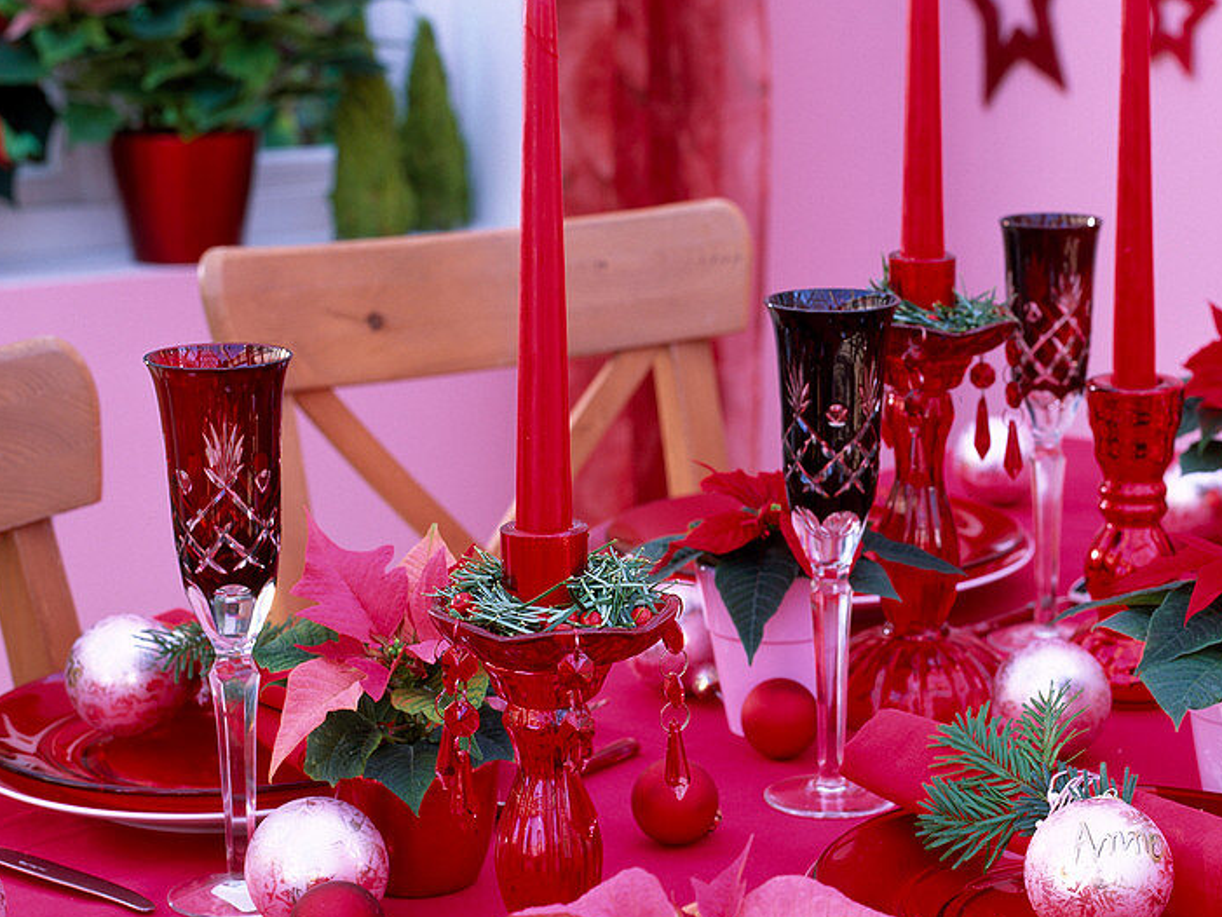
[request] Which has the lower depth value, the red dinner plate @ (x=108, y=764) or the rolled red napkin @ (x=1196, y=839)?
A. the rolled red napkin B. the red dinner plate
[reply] A
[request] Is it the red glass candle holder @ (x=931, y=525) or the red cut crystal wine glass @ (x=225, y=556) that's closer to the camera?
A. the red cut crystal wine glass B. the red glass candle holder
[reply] A
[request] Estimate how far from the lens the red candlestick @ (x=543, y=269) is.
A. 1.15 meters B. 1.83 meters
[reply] A
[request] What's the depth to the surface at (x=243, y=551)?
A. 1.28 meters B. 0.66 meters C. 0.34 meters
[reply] A
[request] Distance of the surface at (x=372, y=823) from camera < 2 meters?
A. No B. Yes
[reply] B
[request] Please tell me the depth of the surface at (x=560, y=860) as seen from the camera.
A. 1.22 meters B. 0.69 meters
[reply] A
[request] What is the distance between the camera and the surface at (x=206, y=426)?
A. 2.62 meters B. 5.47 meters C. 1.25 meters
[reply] C
